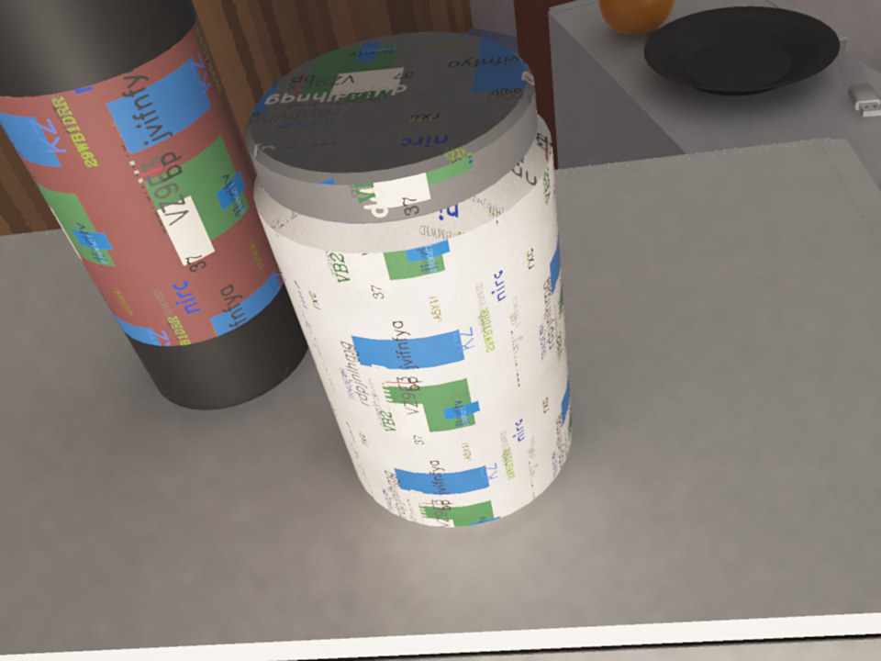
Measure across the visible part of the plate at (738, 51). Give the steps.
Real size ≈ 14.3 cm
Endpoints: (644, 51), (838, 51)
Size in the image = 838 - 644 = 194 px
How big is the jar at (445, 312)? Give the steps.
Real size ≈ 16.2 cm
Endpoints: (364, 40), (505, 514)
Size in the image = √((505 - 364)² + (514 - 40)²) = 495 px
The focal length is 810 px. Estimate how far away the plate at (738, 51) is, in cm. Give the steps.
Depth = focal length × real size / size in the image = 810 × 14.3 / 194 = 59.7 cm
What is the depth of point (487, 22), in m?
4.139
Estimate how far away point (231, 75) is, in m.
3.274
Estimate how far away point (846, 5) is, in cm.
292.0
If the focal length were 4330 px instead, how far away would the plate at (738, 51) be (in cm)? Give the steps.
Depth = focal length × real size / size in the image = 4330 × 14.3 / 194 = 319.2 cm
